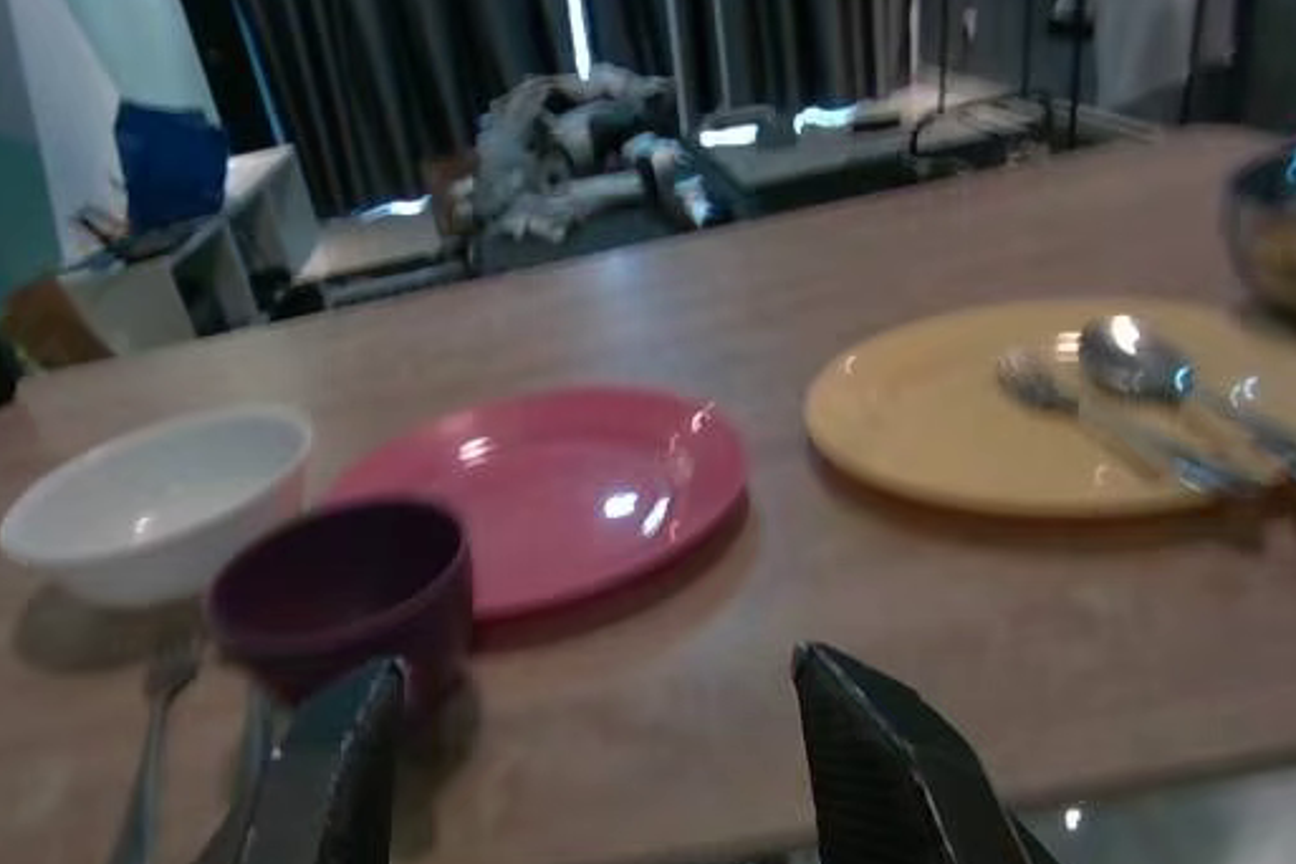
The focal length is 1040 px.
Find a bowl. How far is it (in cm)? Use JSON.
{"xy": [99, 526], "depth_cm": 53.0}
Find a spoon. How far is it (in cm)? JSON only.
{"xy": [1026, 375], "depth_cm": 46.8}
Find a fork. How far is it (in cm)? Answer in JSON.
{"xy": [173, 670], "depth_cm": 43.3}
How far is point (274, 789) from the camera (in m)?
0.081
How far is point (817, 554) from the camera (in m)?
0.404
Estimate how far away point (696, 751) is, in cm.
32.8
